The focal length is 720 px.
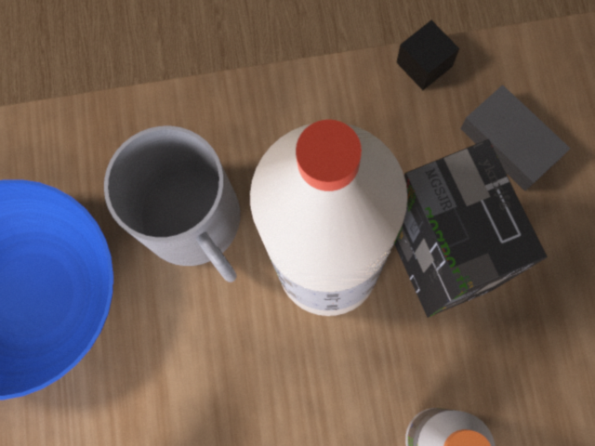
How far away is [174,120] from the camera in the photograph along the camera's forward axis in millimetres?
669

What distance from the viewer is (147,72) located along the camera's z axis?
4.959ft

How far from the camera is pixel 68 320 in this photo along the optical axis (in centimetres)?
62.5

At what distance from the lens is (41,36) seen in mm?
1541

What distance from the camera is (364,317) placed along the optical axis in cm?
62.1

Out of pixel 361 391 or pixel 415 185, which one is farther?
pixel 361 391

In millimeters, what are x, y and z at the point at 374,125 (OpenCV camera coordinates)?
(70, -89, 659)

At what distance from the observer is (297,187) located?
1.170 feet

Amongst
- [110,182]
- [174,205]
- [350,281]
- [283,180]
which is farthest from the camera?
[174,205]

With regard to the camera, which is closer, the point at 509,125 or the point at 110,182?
the point at 110,182

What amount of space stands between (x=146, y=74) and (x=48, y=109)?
0.863 meters

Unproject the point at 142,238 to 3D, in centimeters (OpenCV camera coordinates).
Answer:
(-11.4, 1.1, 53.3)

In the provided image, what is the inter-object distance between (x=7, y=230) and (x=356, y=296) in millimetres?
318

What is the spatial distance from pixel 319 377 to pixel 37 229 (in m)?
0.278

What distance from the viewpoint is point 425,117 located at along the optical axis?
659 mm

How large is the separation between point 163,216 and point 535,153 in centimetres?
32.9

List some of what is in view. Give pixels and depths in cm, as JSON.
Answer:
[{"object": "mug", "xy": [174, 197], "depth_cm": 64.8}, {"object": "bottle", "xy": [328, 213], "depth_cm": 35.9}]

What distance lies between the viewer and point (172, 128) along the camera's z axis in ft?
1.811
